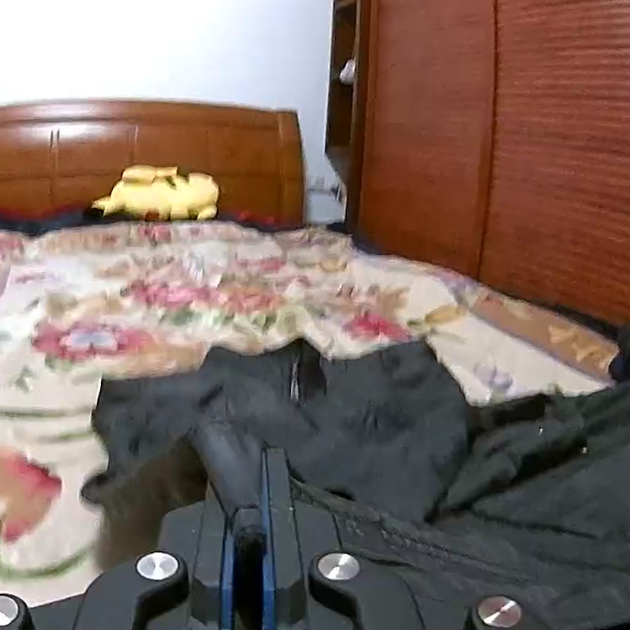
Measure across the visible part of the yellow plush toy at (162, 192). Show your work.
Real span ≈ 36.1 cm
Edge pixels: (113, 189), (218, 197)
Span in the image = √((218 - 113)² + (197 - 189)²) = 105 px
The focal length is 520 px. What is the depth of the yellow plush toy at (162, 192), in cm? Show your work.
Distance from the camera = focal length × real span / span in the image = 520 × 36.1 / 105 = 178.8 cm
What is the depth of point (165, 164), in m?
1.866
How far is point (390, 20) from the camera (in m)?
1.479
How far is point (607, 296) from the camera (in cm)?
88.4
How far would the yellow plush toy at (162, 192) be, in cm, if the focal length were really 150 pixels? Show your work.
Distance from the camera = focal length × real span / span in the image = 150 × 36.1 / 105 = 51.6 cm
